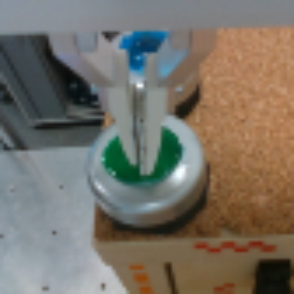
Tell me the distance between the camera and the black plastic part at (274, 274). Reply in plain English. Estimated at 24.3 cm.
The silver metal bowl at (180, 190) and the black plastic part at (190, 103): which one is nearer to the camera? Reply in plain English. The silver metal bowl is nearer.
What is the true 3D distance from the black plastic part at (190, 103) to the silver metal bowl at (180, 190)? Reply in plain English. The distance is about 8.6 cm.
